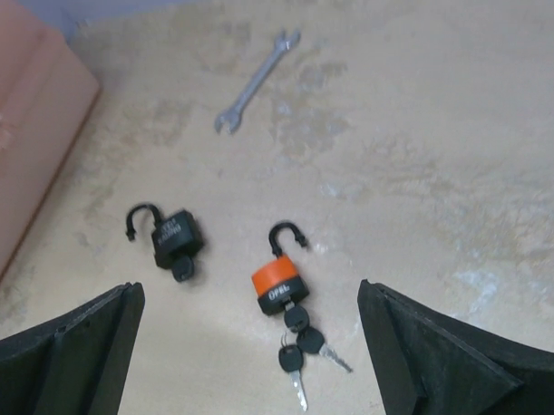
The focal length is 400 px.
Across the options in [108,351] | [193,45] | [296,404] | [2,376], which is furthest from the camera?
[193,45]

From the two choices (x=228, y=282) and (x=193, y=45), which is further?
(x=193, y=45)

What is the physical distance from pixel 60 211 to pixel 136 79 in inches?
9.53

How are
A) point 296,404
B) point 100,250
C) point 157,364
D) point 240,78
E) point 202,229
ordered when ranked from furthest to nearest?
point 240,78 → point 100,250 → point 202,229 → point 157,364 → point 296,404

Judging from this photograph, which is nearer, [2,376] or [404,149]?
[2,376]

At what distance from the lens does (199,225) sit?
0.453 meters

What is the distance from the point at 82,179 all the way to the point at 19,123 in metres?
0.110

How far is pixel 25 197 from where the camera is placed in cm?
55.0

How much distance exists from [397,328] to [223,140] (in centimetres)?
41.5

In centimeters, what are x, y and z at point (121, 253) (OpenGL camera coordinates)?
(-19.3, -5.7, -47.8)

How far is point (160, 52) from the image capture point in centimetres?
63.4

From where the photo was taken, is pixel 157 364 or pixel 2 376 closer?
pixel 2 376

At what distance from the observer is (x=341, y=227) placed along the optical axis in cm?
38.7

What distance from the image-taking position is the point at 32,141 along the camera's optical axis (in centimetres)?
54.0

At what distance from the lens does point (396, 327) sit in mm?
111

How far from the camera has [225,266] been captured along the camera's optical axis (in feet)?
1.362

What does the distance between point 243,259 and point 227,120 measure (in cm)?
19.3

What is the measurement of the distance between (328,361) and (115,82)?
1.835 ft

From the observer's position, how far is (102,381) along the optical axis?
4.09 inches

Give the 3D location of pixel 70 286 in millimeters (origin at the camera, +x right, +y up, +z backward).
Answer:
(-265, -102, -487)

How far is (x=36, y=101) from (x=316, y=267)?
459mm

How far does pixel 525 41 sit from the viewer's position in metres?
0.402

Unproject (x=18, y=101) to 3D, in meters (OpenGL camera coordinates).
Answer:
(-0.353, 0.144, -0.516)
